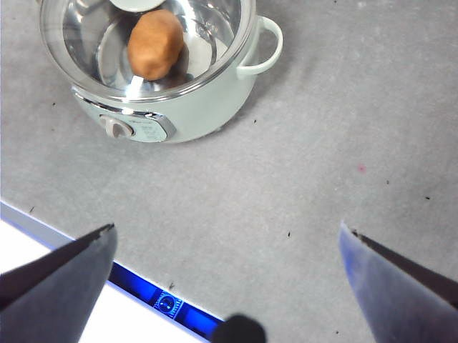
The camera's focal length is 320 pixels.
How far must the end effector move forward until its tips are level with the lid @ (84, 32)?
That'd be 33.4 centimeters.
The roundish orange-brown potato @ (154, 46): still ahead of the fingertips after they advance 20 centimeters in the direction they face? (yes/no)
Yes
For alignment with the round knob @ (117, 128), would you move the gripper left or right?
Confirmed: left.
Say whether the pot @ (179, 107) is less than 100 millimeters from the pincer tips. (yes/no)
No
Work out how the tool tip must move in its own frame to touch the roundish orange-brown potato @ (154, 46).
You'd move 9.3 centimeters left, 7.1 centimeters up and 29.2 centimeters forward.
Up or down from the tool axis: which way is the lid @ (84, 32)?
In the end effector's frame, the vertical direction toward the lid @ (84, 32) is up.
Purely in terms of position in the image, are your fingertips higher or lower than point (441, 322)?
In the image, the fingertips appear higher than point (441, 322).
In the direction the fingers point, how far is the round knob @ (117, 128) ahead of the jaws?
Still 25.3 centimeters.
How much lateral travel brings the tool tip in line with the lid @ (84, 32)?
19.0 centimeters left or so.
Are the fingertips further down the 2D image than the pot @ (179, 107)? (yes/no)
Yes.
